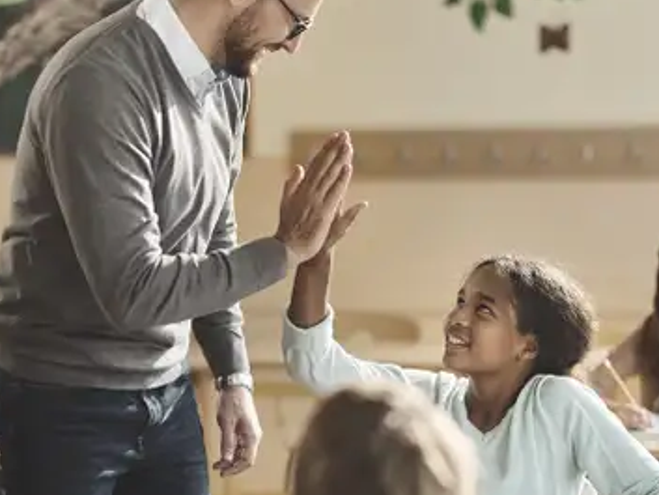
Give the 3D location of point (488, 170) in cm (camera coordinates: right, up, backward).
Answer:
(54, 26, -530)

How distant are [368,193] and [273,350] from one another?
24.8 inches

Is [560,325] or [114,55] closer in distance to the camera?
[114,55]

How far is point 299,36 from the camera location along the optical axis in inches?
88.3

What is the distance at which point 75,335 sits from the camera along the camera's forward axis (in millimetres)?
2134

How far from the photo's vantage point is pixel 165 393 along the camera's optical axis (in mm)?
2243

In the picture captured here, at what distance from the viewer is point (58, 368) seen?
2.14 meters

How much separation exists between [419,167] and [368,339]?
0.61m

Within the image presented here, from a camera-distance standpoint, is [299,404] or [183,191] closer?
[183,191]

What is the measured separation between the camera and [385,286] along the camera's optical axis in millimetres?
5378

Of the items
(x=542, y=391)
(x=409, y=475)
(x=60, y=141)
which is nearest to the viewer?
(x=409, y=475)

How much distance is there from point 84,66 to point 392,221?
3.35m

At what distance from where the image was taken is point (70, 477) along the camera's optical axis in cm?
213

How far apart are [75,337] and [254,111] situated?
10.9 feet

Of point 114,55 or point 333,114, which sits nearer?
point 114,55

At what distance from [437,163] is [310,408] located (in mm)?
3913

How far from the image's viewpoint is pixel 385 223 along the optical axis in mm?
5362

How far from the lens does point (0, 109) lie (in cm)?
552

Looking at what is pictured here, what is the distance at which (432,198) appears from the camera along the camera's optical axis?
210 inches

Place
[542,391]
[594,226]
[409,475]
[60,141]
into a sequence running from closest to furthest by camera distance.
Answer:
1. [409,475]
2. [60,141]
3. [542,391]
4. [594,226]

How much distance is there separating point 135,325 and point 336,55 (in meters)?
3.41

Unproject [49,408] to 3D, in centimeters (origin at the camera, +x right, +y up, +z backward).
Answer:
(-38, -22, -214)

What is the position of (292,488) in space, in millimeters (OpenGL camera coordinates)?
(-33, -215, -1393)
